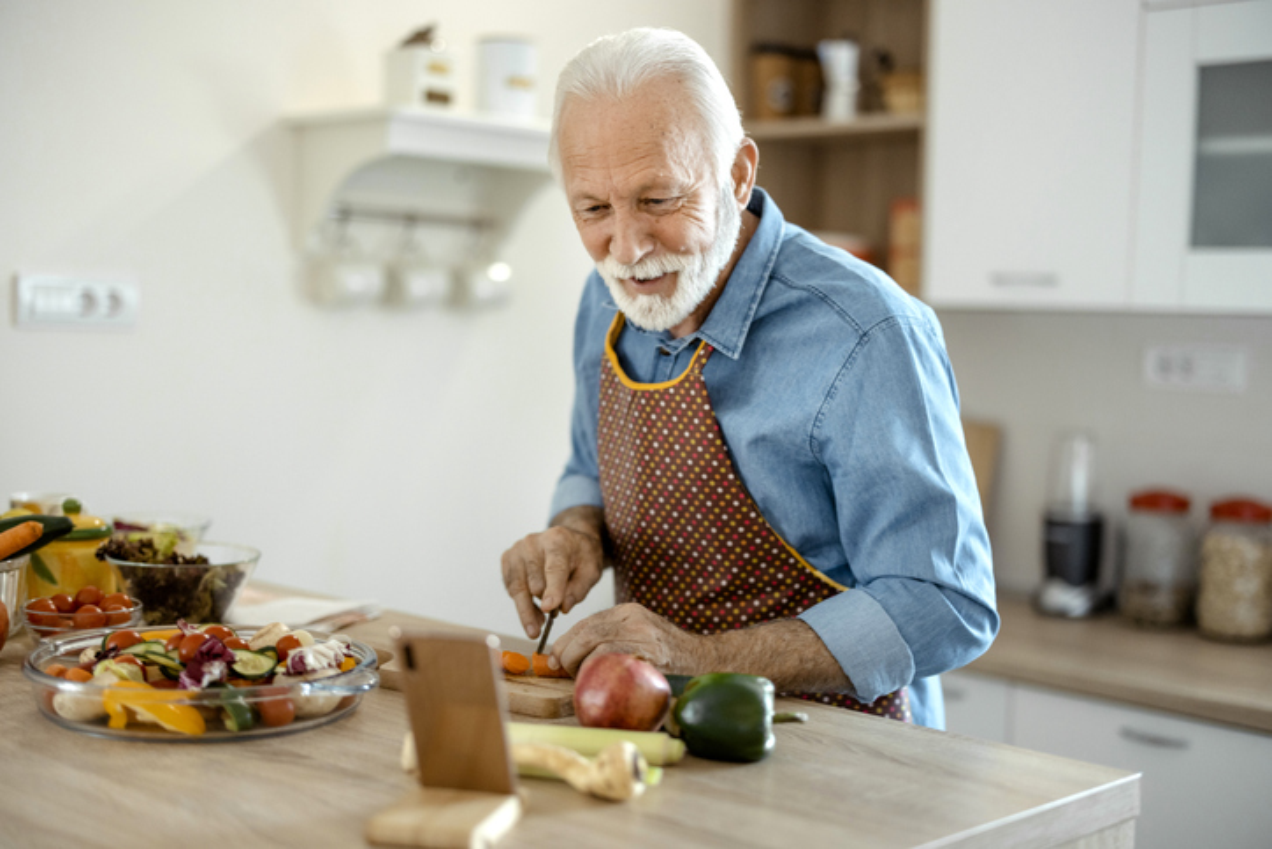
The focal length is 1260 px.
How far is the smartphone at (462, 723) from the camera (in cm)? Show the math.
Edges: (444, 633), (472, 791)
Actual size parallel to the image plane ≈ 11.1 cm
Size in the image = √((472 − 444)² + (791 − 633)²) = 160 px
Distance from the camera = focal length × actual size / size in the image = 1260 × 11.1 / 160 = 87.4 cm
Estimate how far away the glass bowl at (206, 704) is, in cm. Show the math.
Edges: (24, 666), (378, 682)
Actual size parallel to the image plane ≈ 29.2 cm
Size in the image = √((378 − 24)² + (682 − 666)²) = 354 px
Distance from the camera = focal length × actual size / size in the image = 1260 × 29.2 / 354 = 103.9 cm
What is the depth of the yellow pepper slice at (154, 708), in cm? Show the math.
Edges: (103, 703), (199, 712)
Actual size parallel to the image plane ≈ 7.9 cm
Size in the image = √((199 − 103)² + (712 − 703)²) = 96 px
Distance from the camera = focal length × actual size / size in the image = 1260 × 7.9 / 96 = 103.7 cm
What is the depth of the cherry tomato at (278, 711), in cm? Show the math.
Edges: (258, 711), (295, 711)
Actual size parallel to the image plane ≈ 3.0 cm
Size in the image = 295 − 258 = 37 px
Distance from the camera = focal length × actual size / size in the image = 1260 × 3.0 / 37 = 102.2 cm
